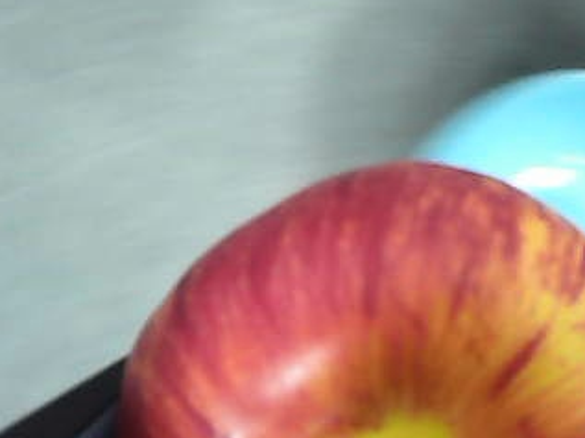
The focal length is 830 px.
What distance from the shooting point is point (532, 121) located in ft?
0.84

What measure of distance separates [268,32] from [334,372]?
21.7cm

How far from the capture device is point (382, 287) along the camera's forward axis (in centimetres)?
9.0

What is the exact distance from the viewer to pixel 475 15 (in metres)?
0.29

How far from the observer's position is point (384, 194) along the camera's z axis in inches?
3.81

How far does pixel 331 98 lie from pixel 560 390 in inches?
8.44

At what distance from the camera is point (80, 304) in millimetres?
298

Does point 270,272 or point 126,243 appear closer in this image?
point 270,272

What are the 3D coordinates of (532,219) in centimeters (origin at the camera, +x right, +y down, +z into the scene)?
(2.8, 0.0, 9.5)

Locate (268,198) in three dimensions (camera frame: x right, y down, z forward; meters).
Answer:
(-0.008, -0.007, 0.295)

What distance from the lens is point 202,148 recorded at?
29.3cm

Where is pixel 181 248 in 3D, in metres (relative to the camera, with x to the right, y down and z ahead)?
(-0.038, 0.010, 0.297)

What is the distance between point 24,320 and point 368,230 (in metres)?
0.23

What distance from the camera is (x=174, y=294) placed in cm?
10.5

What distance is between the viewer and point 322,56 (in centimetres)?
29.0

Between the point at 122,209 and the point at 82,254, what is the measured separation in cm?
2.0

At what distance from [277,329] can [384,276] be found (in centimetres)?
1.3

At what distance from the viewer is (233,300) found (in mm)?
95

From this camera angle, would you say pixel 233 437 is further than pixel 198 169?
No

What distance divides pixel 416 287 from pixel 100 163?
0.724ft

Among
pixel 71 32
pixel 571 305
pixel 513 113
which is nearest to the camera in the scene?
pixel 571 305

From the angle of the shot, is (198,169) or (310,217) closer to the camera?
(310,217)

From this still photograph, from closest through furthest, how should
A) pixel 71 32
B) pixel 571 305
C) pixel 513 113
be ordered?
1. pixel 571 305
2. pixel 513 113
3. pixel 71 32
